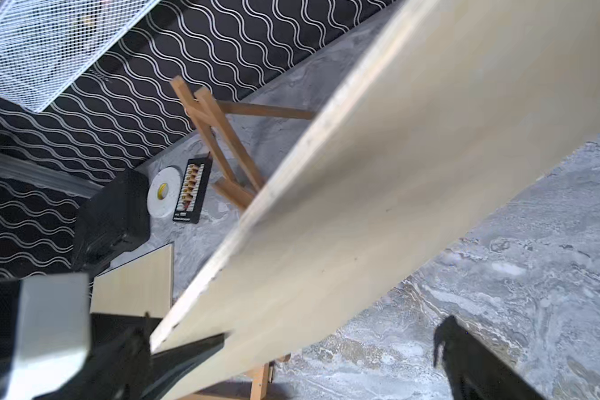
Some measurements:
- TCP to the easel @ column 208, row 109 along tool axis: 12.0 inches
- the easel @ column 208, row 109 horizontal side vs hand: left
